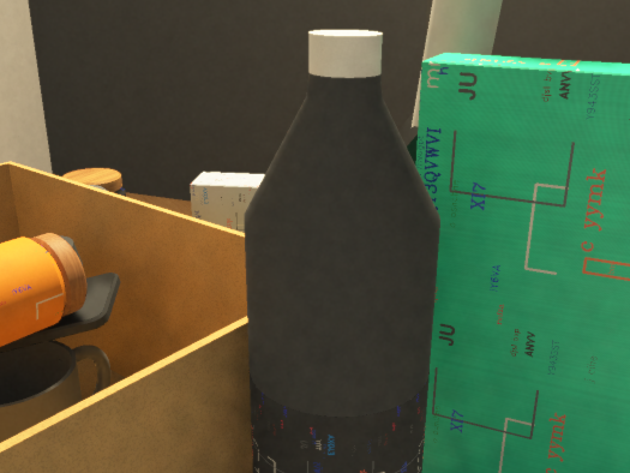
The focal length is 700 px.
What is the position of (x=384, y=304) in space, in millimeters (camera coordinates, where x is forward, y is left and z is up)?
(285, -29, -28)

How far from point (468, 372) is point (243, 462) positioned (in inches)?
6.09

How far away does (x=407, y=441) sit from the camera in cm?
32.1

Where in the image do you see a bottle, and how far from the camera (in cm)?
(340, 310), 28.3 cm

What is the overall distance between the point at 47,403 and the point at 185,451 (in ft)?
0.484

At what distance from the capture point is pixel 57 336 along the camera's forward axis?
463mm

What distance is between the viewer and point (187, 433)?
33.5 centimetres

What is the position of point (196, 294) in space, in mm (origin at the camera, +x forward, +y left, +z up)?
(514, 87, -43)

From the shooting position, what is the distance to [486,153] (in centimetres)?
38.9

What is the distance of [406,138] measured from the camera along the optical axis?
0.553 meters

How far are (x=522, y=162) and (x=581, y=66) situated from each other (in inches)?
2.32

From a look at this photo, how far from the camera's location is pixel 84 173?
74.3cm

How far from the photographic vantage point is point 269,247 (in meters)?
0.287

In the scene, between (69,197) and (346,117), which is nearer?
(346,117)

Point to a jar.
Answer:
(13, 292)

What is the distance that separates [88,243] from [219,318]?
0.154 meters

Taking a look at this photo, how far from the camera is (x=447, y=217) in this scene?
16.20 inches
